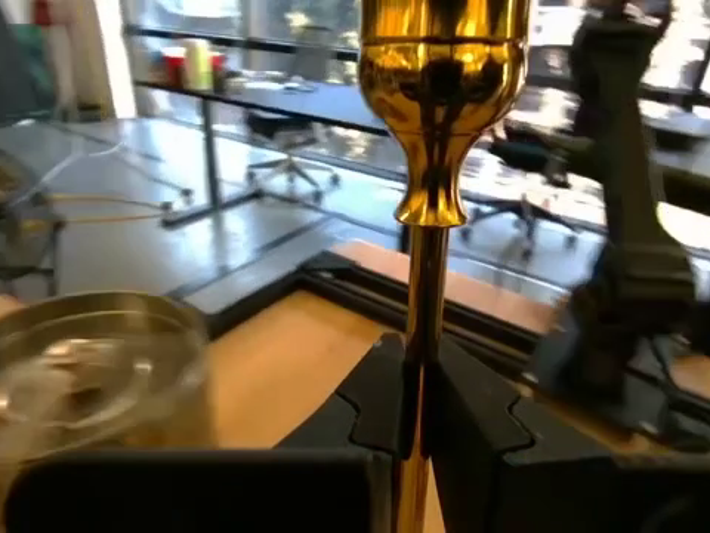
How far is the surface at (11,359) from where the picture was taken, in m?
The depth is 0.15 m.
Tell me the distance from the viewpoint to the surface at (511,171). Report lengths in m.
Looks like 3.04 m.
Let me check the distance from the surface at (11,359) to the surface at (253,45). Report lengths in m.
Looks like 4.23 m.
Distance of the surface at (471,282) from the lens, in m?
Its depth is about 0.67 m.
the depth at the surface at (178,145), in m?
That's 4.05 m.
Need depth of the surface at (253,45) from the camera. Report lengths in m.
3.90 m.
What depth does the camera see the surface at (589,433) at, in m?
About 0.43 m.
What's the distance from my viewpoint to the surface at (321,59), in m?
It's 3.18 m away.
